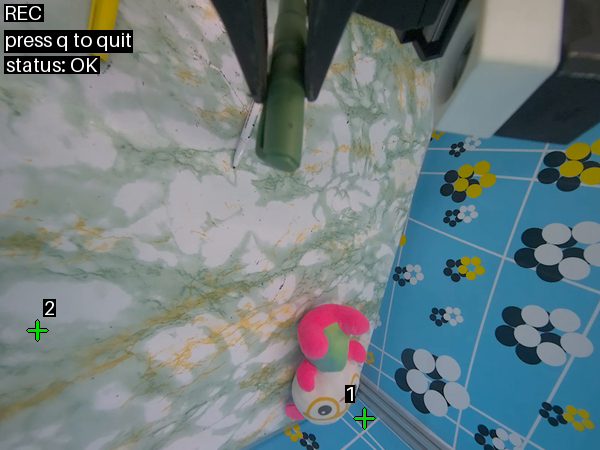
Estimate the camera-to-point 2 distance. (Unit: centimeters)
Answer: Its depth is about 18.9 centimeters.
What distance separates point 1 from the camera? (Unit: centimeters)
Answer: Somewhere near 57.4 centimeters.
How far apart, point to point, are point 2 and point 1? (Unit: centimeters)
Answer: Roughly 62.6 centimeters.
